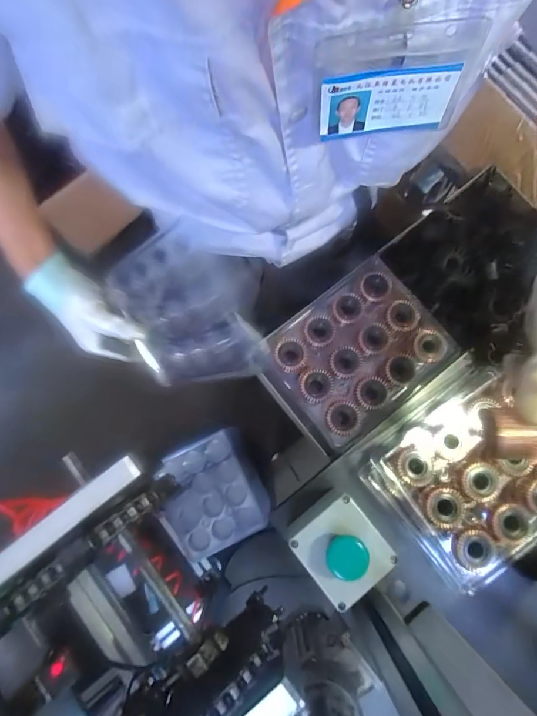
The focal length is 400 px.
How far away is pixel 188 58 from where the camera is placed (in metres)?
0.233

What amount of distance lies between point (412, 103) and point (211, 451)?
0.628 metres

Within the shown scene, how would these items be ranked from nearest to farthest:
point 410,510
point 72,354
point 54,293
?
point 410,510, point 54,293, point 72,354

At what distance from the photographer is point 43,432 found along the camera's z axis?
142.3 centimetres

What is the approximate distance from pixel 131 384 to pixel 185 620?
1.246m

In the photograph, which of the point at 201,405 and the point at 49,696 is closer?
the point at 49,696

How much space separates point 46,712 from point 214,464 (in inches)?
15.53

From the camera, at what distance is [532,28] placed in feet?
0.866

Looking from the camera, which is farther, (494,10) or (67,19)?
(494,10)

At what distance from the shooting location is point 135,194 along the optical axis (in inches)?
15.45

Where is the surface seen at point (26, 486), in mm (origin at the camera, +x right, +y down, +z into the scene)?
(-814, 431, 1357)

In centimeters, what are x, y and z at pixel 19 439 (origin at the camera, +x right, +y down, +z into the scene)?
(-85.3, 27.8, 138.3)

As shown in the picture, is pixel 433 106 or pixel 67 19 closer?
pixel 67 19

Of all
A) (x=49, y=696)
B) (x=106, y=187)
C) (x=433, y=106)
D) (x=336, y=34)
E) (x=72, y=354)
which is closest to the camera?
(x=336, y=34)

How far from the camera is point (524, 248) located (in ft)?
1.630

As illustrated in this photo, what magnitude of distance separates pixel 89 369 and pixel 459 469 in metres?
1.412

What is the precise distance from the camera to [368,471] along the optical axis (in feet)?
1.433

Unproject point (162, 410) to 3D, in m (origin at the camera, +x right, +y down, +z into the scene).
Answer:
(-0.418, 0.205, 1.594)

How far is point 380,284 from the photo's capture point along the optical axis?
0.487 meters

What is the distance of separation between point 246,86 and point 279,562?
0.964m

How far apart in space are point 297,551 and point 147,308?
0.304 metres

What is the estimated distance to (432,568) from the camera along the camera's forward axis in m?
0.421

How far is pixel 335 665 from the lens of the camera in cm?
52.5
